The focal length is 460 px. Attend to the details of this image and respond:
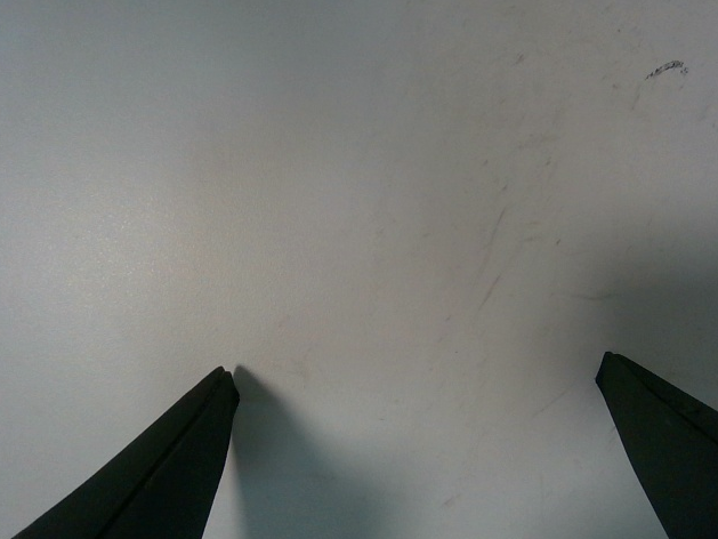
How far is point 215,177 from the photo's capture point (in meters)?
0.100

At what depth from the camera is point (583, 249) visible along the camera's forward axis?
101 mm

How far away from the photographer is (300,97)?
9.9 centimetres

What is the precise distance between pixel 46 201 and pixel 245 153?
0.047m

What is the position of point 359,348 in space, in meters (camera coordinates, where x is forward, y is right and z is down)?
(0.101, 0.000, 0.018)

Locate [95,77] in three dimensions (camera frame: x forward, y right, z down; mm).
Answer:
(100, -58, -43)

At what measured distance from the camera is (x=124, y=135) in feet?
0.329

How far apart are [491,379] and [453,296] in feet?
0.069

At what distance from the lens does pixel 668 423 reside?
77mm

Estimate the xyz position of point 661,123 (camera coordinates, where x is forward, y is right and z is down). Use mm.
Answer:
(102, 68, -33)

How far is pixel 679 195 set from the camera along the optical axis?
102mm

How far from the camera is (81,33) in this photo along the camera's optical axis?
100mm

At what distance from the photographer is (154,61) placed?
10.0 cm

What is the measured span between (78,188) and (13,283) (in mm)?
27

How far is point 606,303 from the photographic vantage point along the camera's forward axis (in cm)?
10.2

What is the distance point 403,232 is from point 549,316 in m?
0.038

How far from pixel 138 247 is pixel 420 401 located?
72 mm

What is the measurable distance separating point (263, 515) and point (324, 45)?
0.106 metres
